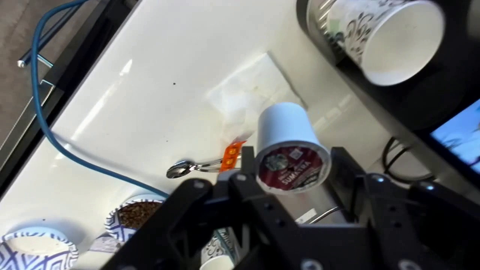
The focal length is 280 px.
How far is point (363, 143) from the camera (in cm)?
59.2
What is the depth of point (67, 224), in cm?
55.7
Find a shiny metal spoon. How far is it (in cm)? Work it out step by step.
Position in the image: (184, 166)
Opposite edges: (167, 170), (220, 163)
Size in pixels = sqrt((220 - 167)^2 + (170 - 163)^2) = 53 px
Physical size ≈ 10.2 cm
Depth = focal length * physical size / size in pixels = 280 * 10.2 / 53 = 53.9 cm
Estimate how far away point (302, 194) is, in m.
0.47
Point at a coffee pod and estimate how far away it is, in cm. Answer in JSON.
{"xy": [292, 159], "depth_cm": 16.0}
